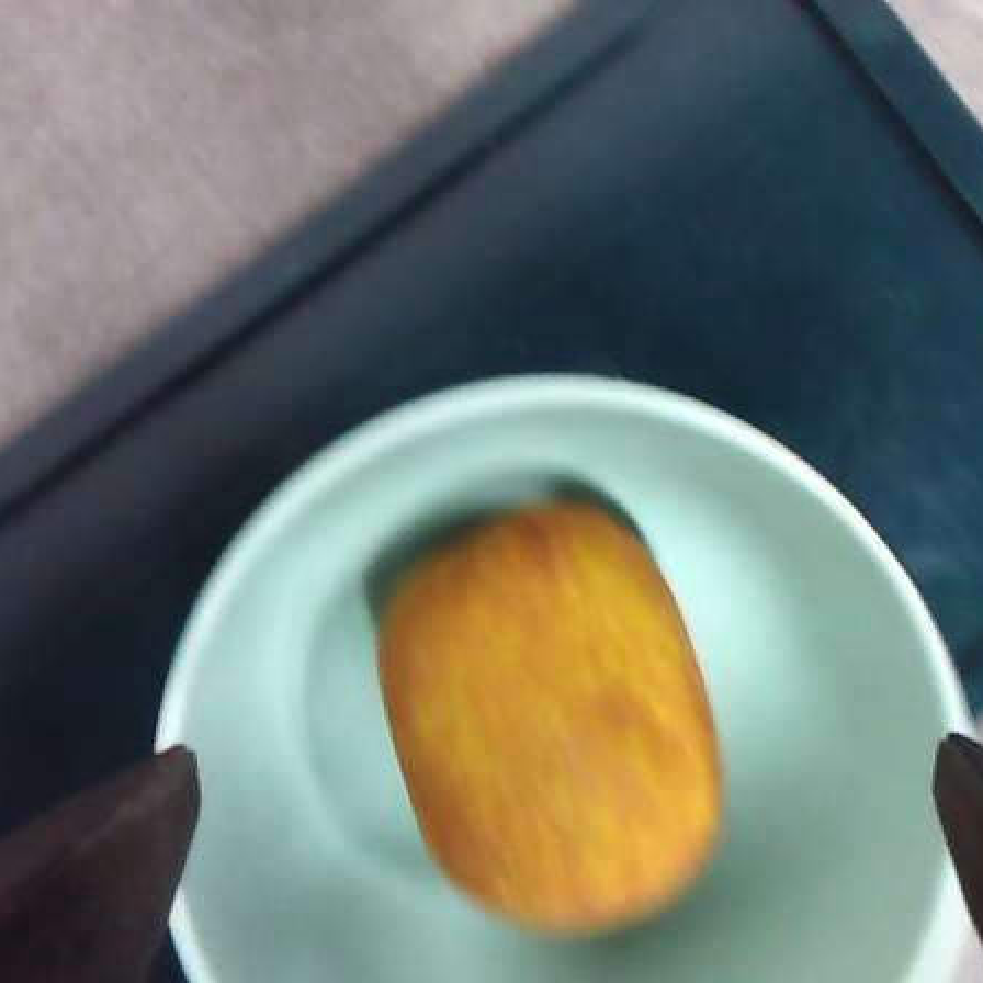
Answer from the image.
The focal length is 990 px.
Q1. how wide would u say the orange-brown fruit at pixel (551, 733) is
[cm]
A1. 5.3 cm or so.

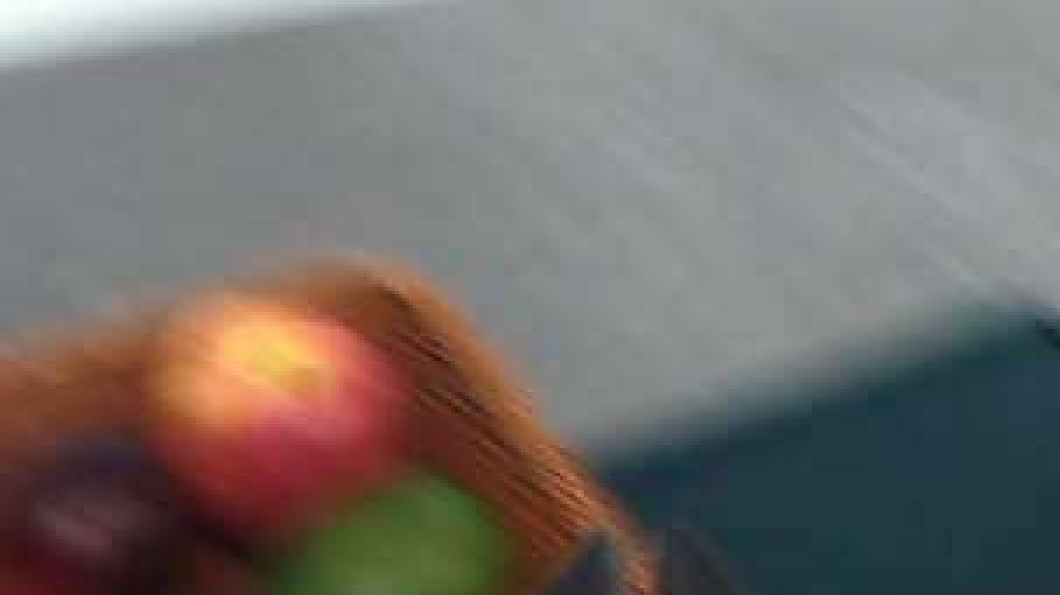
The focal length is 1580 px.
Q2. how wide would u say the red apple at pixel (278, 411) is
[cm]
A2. 6.9 cm or so.

